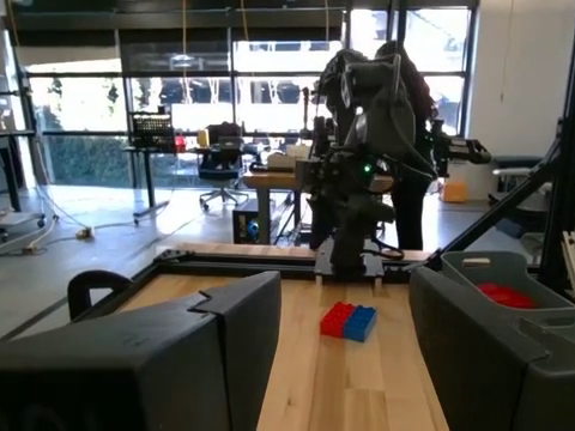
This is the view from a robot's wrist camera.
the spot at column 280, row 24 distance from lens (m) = 4.4
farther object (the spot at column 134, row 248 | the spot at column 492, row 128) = spot at column 492, row 128
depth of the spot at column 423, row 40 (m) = 4.5
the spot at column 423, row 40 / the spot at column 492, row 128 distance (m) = 1.3
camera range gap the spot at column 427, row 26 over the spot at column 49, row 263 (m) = 1.3
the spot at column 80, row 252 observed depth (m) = 3.3
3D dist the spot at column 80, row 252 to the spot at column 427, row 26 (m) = 4.3
